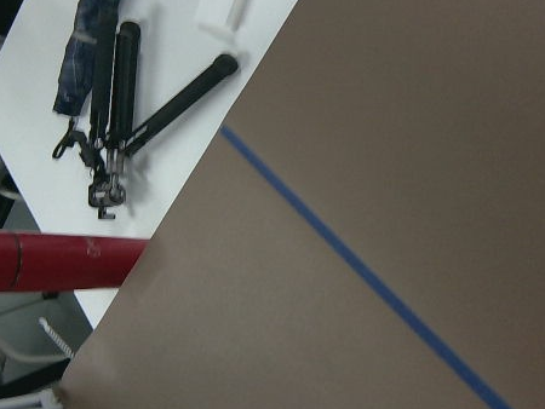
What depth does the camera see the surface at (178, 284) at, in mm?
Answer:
546 millimetres
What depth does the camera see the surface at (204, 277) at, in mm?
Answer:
526 millimetres
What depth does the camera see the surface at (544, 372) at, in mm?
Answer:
342 millimetres
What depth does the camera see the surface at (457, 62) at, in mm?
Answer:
391 millimetres
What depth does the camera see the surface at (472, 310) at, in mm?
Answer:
371 millimetres
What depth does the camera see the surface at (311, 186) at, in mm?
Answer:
459 millimetres
